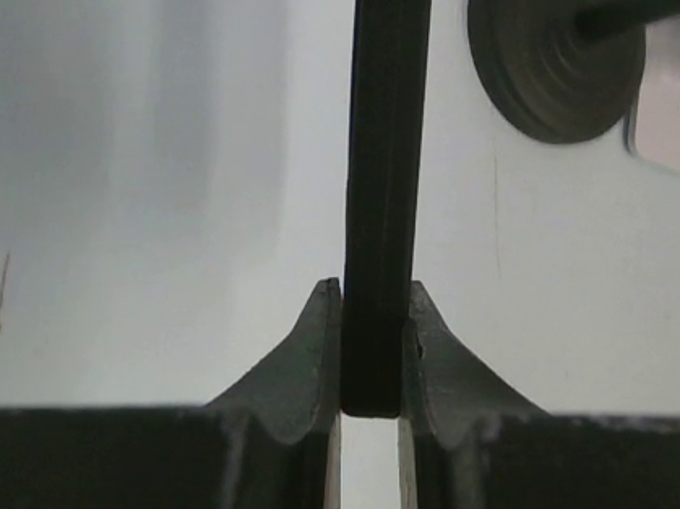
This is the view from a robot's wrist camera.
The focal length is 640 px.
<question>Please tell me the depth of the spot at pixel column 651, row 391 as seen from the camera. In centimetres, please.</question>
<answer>35.7 centimetres</answer>
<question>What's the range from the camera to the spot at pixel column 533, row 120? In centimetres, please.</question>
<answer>29.3 centimetres</answer>
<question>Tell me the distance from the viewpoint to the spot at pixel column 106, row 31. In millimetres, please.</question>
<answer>216 millimetres</answer>
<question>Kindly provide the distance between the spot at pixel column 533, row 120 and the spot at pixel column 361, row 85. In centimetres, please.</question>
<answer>21.2 centimetres</answer>
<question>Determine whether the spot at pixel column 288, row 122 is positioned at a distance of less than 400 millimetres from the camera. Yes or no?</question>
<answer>yes</answer>
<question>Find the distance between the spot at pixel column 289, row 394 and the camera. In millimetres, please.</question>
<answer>83 millimetres</answer>
